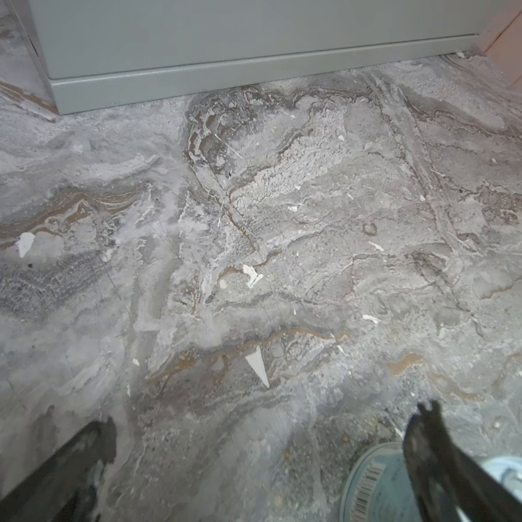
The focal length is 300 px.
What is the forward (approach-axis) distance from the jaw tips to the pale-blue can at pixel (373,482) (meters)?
0.019 meters
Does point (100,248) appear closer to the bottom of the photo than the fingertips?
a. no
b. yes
a
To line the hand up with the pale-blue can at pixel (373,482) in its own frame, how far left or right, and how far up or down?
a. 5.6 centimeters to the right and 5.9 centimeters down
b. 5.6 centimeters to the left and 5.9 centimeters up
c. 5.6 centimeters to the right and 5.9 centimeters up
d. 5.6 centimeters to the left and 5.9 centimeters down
a
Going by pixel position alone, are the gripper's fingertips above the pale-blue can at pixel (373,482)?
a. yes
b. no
a
